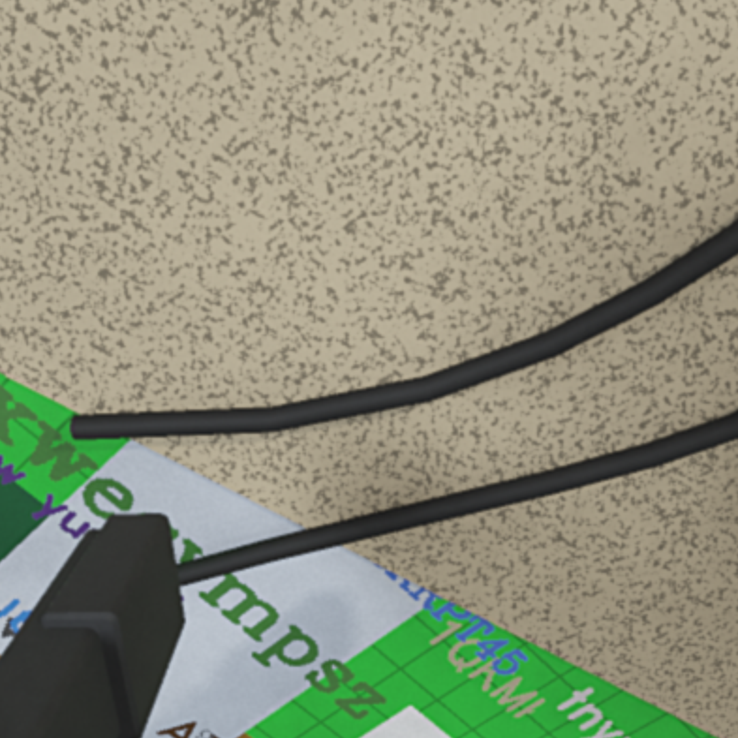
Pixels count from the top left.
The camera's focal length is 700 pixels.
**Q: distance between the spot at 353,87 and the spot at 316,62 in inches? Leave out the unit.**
0.3

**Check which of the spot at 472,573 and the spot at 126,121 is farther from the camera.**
spot at 472,573

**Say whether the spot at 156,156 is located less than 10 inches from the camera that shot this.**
yes

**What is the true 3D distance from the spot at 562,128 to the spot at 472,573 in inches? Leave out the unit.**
3.9

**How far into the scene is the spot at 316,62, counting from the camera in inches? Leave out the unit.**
4.9

